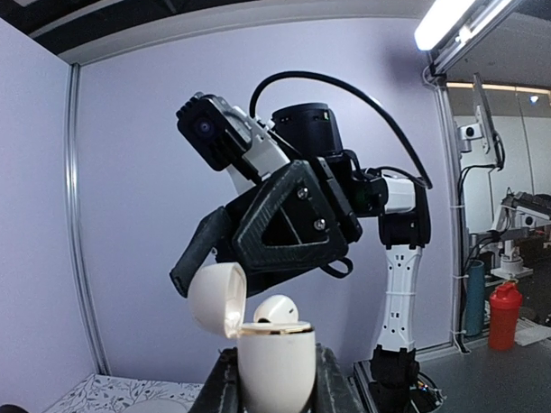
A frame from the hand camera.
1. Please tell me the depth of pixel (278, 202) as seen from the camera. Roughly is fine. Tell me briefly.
I'd estimate 16 cm.
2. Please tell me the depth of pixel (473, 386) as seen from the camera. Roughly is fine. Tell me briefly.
I'd estimate 49 cm.
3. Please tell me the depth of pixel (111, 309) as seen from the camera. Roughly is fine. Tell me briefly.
I'd estimate 75 cm.
